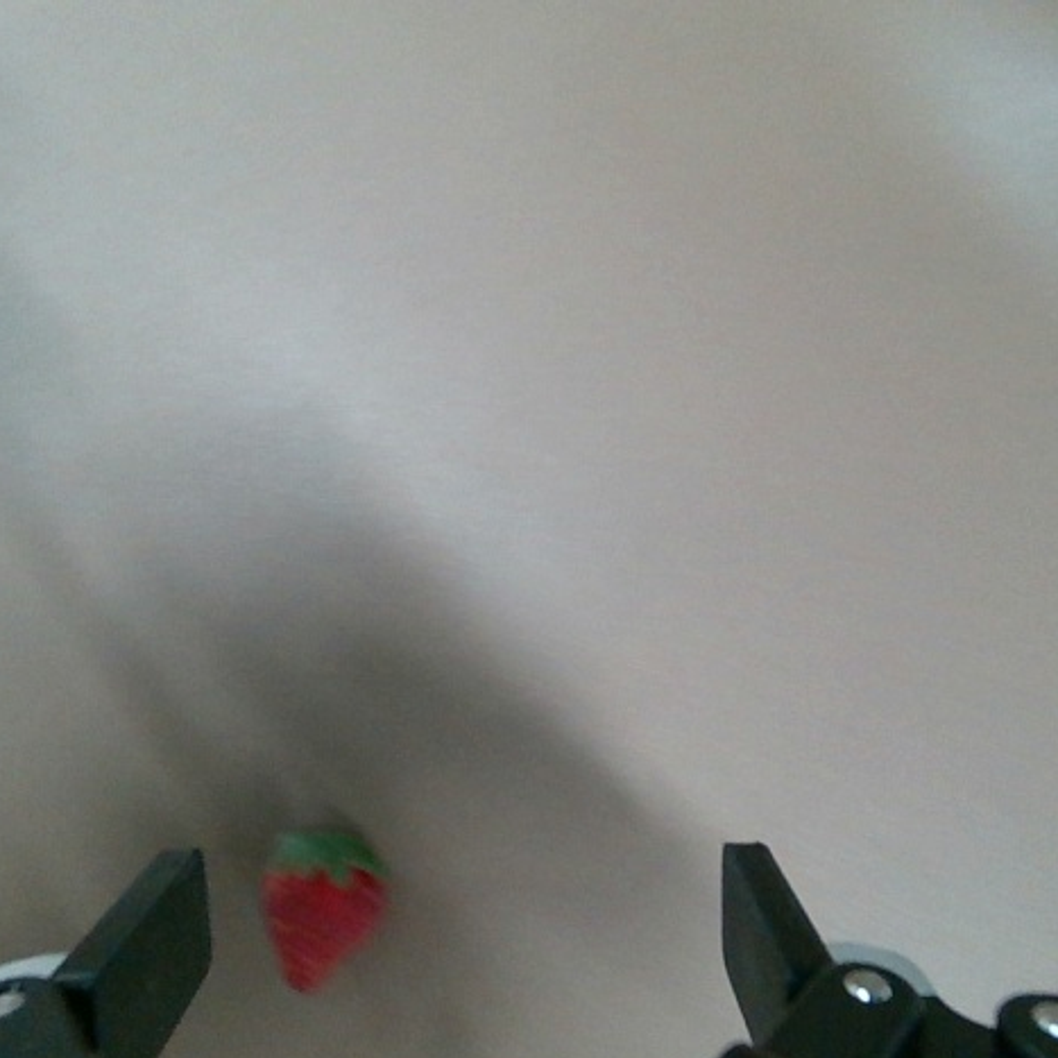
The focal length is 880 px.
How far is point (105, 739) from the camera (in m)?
0.261
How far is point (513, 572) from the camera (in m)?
0.259
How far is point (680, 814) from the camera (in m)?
0.231
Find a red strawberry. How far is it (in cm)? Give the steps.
Location: (325, 900)
Endpoints: (270, 941), (366, 845)
Apparent span = sqrt((366 - 270)^2 + (941 - 845)^2) = 136 px
True span: about 3.4 cm
Distance from the camera = focal length * true span / apparent span = 880 * 3.4 / 136 = 22.0 cm
